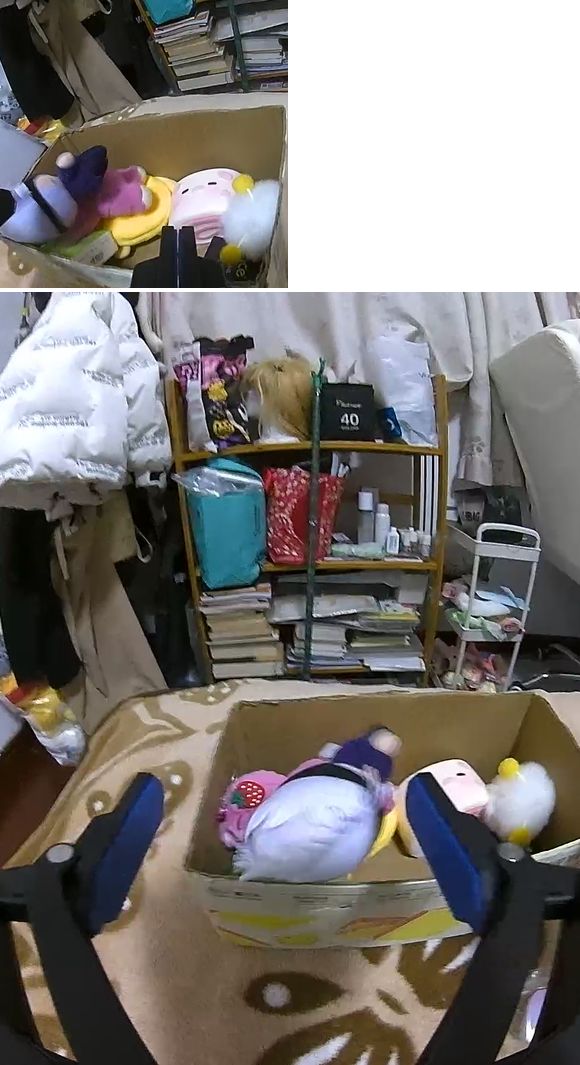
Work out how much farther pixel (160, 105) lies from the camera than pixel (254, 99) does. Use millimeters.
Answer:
Relative to the camera, pixel (160, 105) is deeper than pixel (254, 99) by 99 mm.
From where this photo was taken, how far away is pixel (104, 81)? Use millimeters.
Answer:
In camera coordinates, pixel (104, 81) has a depth of 1104 mm.
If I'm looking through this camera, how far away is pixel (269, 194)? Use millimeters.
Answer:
In this image, the depth of pixel (269, 194) is roughly 202 mm.
